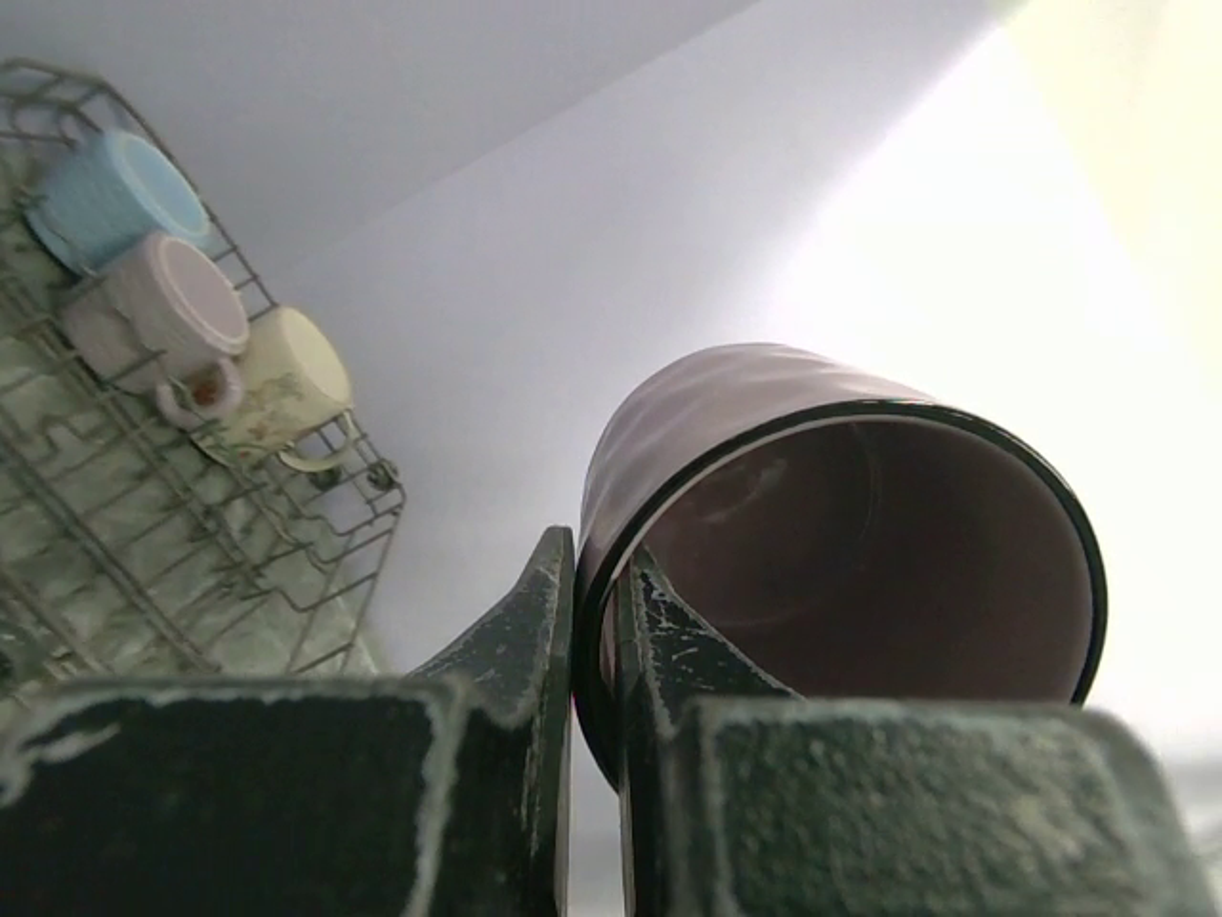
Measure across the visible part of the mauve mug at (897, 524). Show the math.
Physical size ≈ 8.4 cm
Endpoints: (580, 579), (1073, 494)
Apparent size = √((1073 - 580)² + (579 - 494)²) = 500 px
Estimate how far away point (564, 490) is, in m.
0.791
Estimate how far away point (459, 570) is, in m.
0.798
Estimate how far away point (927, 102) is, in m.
0.783
